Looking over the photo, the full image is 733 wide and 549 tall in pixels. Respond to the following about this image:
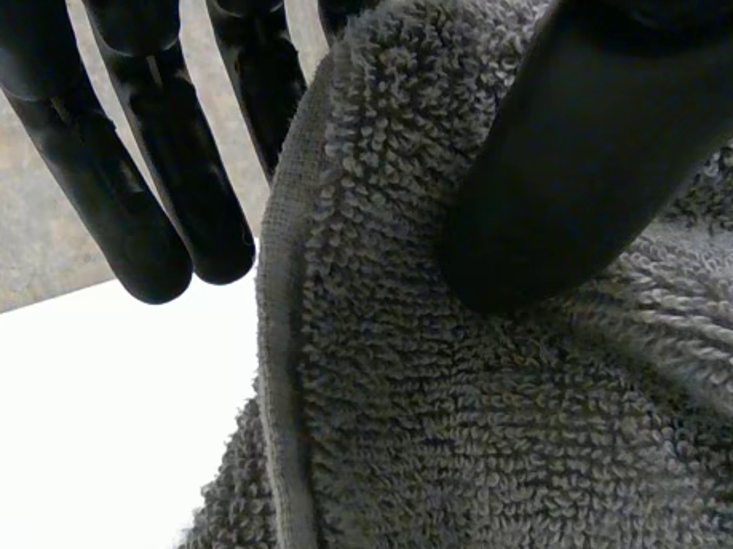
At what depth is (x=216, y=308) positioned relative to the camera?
0.50 metres

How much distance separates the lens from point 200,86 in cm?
62.4

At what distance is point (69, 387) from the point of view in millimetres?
428

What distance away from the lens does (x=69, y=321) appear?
0.55 meters

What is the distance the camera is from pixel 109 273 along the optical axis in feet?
2.07

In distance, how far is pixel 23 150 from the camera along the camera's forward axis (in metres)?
0.58

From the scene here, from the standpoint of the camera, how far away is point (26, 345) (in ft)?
1.70

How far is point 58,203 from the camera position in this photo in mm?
603

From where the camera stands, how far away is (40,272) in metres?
0.61
